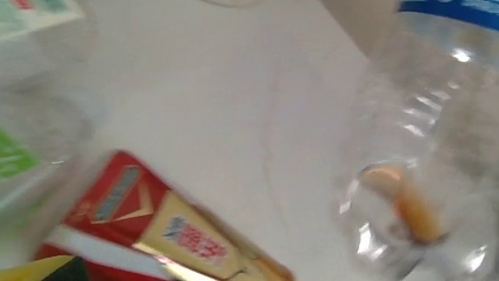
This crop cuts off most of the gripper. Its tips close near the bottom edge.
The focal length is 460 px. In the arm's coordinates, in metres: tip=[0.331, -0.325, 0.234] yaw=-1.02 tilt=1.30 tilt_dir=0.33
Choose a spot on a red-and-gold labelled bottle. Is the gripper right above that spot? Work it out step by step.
Red-and-gold labelled bottle: at (174, 260)
Where the gripper would land: below the image
Offset right in the image: about 0.025 m
Offset up in the image: about 0.070 m
Image right, in the arm's axes = (cos(yaw), sin(yaw)) = (cos(-1.02), sin(-1.02)) = (0.523, -0.852)
Image up, in the arm's axes = (-sin(yaw), cos(yaw)) = (0.852, 0.523)
Move = offset right * image right + offset up * image up = 0.025 * (0.523, -0.852) + 0.070 * (0.852, 0.523) = (0.073, 0.015) m
New position = tip + move = (0.331, -0.325) + (0.073, 0.015) = (0.404, -0.310) m
Length of the move = sqrt(0.073^2 + 0.015^2) = 0.075 m
Lined up (within 0.02 m)? 0.075 >= 0.02, so no
